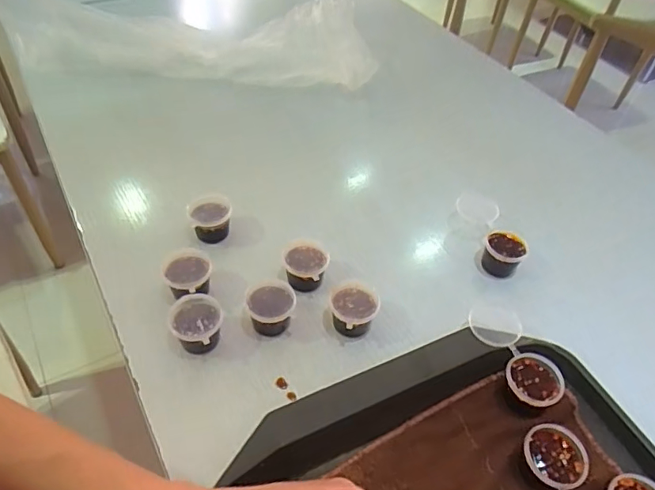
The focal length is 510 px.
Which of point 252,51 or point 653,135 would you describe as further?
point 653,135

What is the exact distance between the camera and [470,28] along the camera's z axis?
2.17 m

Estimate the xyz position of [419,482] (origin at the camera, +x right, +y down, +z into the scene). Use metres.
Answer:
(0.061, 0.156, 0.334)

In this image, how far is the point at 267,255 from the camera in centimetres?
45.6

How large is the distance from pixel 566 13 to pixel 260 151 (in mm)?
1762

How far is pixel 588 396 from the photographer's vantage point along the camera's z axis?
38.0cm

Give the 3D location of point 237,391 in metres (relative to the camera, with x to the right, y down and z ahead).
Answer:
(-0.066, 0.108, 0.375)

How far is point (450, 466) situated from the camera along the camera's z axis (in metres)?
0.34

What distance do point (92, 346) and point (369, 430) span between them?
97.3 cm

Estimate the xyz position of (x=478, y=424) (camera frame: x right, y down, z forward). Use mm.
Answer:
(108, 128, 362)

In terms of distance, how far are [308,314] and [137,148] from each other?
0.45 meters

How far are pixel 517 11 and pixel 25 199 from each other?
1756 millimetres

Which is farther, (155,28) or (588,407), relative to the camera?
(155,28)

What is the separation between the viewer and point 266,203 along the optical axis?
84.8 centimetres

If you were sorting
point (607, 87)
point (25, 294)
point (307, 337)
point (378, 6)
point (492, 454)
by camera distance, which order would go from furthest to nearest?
point (607, 87)
point (25, 294)
point (378, 6)
point (307, 337)
point (492, 454)

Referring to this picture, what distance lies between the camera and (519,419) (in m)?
0.36

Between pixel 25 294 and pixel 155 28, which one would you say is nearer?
pixel 155 28

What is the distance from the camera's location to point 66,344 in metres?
1.16

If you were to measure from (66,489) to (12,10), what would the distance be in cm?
58.3

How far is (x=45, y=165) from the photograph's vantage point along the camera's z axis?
1.52 m

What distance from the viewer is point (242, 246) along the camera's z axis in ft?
1.54

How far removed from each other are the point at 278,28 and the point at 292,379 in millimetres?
482

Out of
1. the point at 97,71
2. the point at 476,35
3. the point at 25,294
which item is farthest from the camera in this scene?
the point at 476,35
